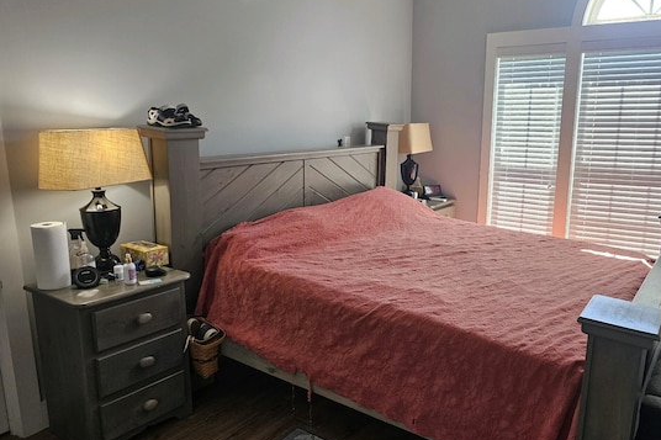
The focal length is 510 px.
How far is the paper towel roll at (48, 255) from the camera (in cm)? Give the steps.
Endpoints: (47, 221), (55, 290)
Real size: about 27.3 cm
Size in the image = sqrt((55 - 47)^2 + (290 - 221)^2) = 69 px
Depth = focal length * real size / size in the image = 510 * 27.3 / 69 = 201.8 cm
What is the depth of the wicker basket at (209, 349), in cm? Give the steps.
Endpoints: (204, 318), (205, 380)
Real size: about 29.3 cm
Size in the image = sqrt((205 - 204)^2 + (380 - 318)^2) = 62 px
Depth = focal length * real size / size in the image = 510 * 29.3 / 62 = 241.0 cm
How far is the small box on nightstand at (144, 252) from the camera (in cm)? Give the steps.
Endpoints: (120, 253), (168, 253)
Real size: about 22.5 cm
Size in the image = 168 - 120 = 48 px
Depth = focal length * real size / size in the image = 510 * 22.5 / 48 = 239.1 cm
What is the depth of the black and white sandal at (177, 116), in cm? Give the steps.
Endpoints: (146, 121), (201, 120)
Real size: about 25.9 cm
Size in the image = sqrt((201 - 146)^2 + (121 - 120)^2) = 55 px
Depth = focal length * real size / size in the image = 510 * 25.9 / 55 = 240.2 cm
